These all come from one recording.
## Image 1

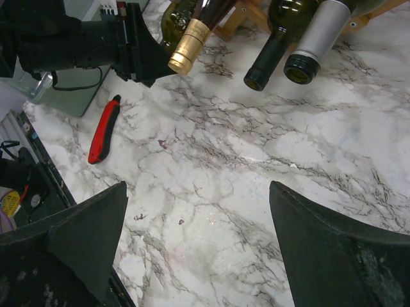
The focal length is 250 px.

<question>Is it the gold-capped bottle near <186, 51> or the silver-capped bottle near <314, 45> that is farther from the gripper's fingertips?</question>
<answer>The gold-capped bottle</answer>
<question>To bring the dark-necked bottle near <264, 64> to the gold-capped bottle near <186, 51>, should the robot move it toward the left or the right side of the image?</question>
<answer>Left</answer>
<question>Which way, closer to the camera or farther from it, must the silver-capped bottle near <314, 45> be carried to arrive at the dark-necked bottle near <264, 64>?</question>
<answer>Farther</answer>
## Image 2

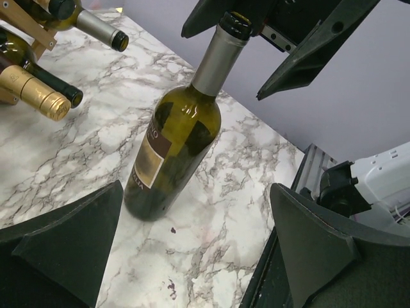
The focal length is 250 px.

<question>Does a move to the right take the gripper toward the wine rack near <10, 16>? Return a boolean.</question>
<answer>False</answer>
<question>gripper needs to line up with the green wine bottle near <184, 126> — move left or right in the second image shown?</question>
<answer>Left</answer>
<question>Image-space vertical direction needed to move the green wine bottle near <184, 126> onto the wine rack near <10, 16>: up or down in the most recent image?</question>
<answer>Up</answer>
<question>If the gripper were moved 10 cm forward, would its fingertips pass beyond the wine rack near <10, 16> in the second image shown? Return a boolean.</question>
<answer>False</answer>
